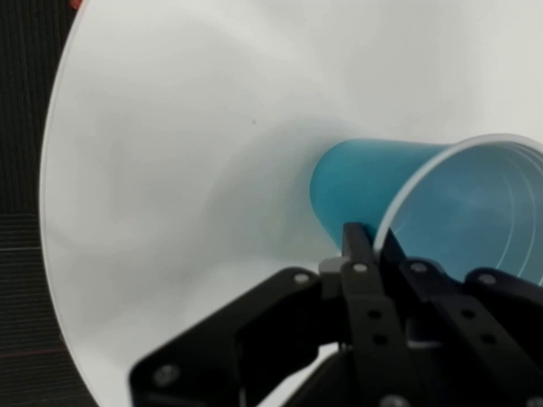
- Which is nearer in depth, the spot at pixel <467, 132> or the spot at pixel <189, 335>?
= spot at pixel <189, 335>
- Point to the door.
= Not visible
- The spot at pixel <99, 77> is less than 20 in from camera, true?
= Yep
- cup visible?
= Yep
